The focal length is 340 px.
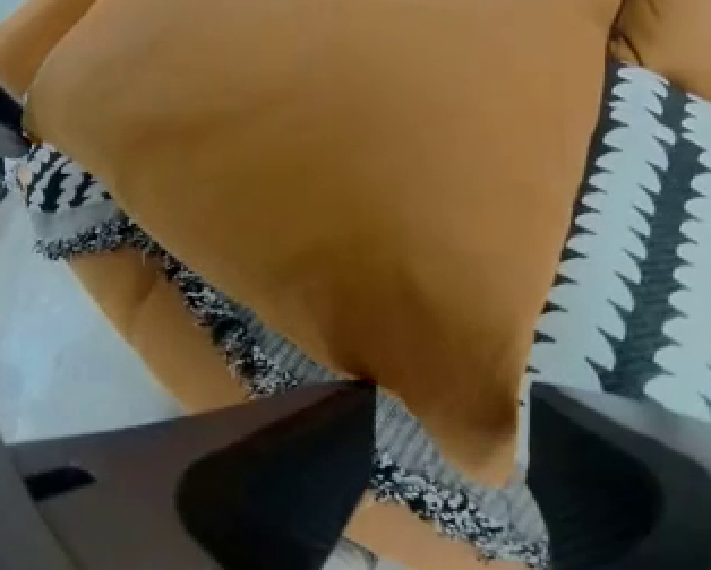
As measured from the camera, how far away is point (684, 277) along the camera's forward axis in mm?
129

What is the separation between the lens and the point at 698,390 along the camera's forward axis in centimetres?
11.0

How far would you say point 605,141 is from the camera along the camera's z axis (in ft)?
0.54

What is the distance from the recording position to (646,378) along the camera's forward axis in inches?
4.79

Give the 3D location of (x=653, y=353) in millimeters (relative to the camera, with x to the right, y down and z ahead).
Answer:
(136, 40, 124)

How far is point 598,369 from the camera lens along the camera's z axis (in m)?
0.13

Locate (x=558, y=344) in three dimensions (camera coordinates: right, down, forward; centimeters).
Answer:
(9.1, 3.1, 14.1)

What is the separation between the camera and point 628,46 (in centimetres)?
18.8

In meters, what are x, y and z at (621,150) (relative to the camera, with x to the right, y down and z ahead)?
(0.163, -0.080, 0.158)

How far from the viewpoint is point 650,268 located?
0.448ft

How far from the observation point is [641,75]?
175 millimetres

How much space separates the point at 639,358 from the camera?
0.12 meters
